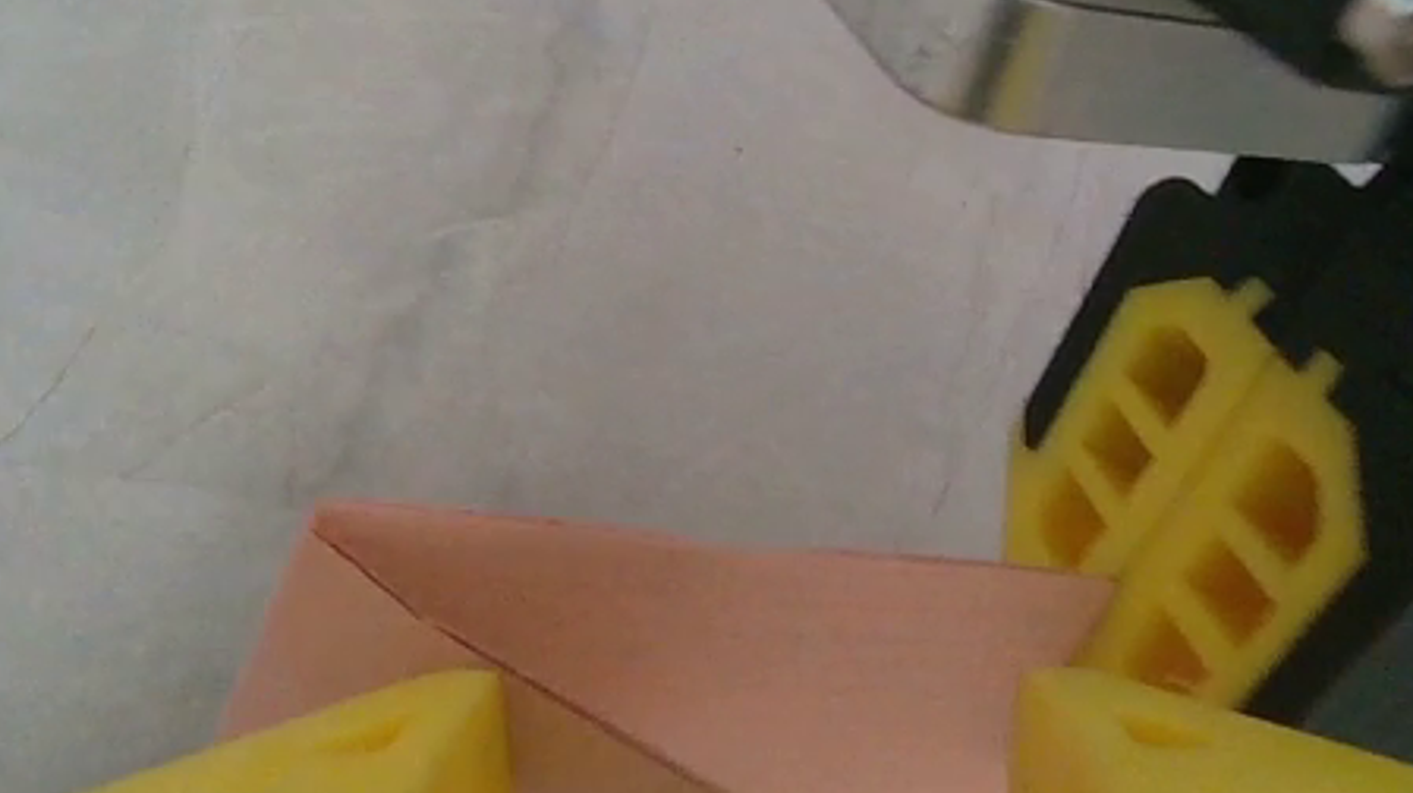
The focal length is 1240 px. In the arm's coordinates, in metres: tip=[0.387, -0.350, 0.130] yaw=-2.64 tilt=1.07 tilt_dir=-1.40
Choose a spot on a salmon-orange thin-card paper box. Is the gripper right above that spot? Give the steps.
Salmon-orange thin-card paper box: at (756, 737)
Spot straight below the gripper: (615, 778)
Error right in the image ≈ 0.017 m
Error up in the image ≈ 0.006 m
Image right, in the arm's axes = (cos(yaw), sin(yaw)) = (cos(-2.64), sin(-2.64)) = (-0.877, -0.481)
Image up, in the arm's axes = (-sin(yaw), cos(yaw)) = (0.481, -0.877)
Move = error right × image right + error up × image up = 0.017 × (-0.877, -0.481) + 0.006 × (0.481, -0.877) = (-0.012, -0.013) m
Target = tip + move = (0.387, -0.350) + (-0.012, -0.013) = (0.375, -0.363) m
Length of the move = √((-0.012)² + (-0.013)²) = 0.018 m
Lined up (within 0.02 m)? 0.018 < 0.02, so yes
